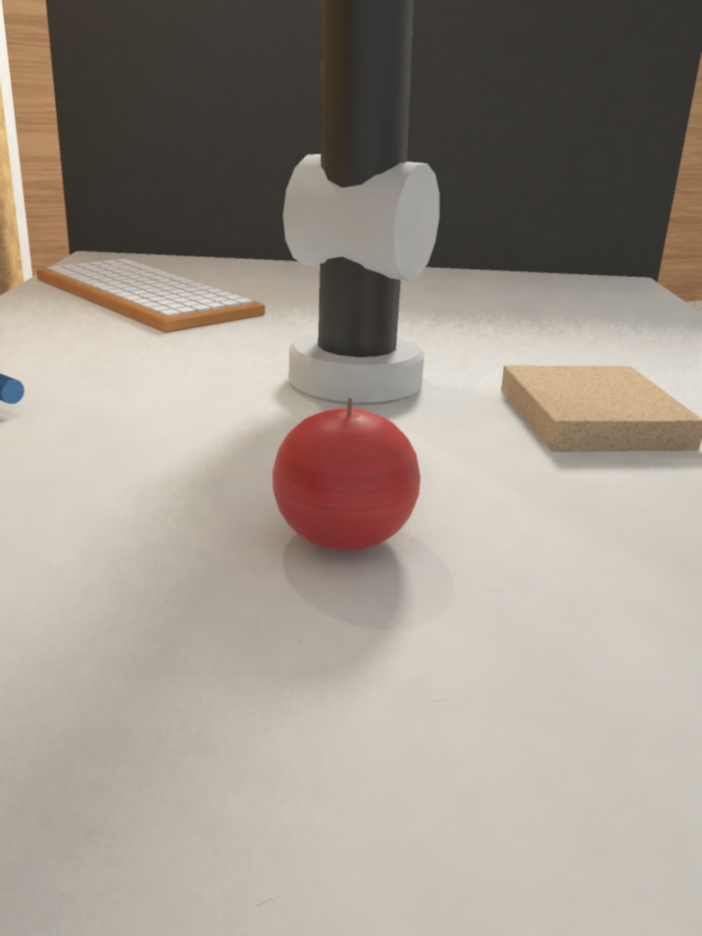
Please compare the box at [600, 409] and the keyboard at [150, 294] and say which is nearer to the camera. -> box
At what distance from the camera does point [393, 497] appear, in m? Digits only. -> 0.451
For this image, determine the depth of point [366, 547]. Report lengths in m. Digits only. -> 0.472
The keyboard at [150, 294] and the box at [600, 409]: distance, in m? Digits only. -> 0.540
